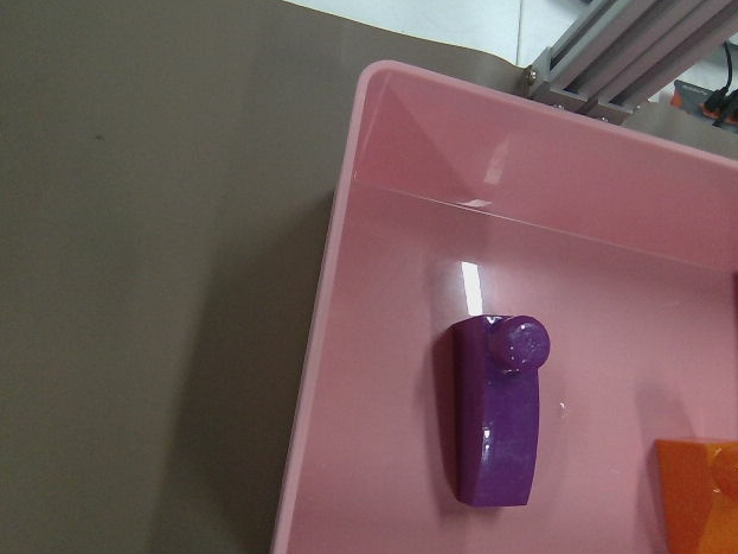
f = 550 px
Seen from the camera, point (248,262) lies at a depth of 30.2 cm.
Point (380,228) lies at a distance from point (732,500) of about 23.7 cm.
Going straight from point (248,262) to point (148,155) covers 8.1 cm.
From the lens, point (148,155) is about 30.4 cm away.
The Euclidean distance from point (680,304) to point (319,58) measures 28.0 cm.
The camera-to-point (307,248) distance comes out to 31.1 cm.
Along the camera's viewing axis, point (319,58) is 34.3 cm out.
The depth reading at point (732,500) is 28.7 cm.
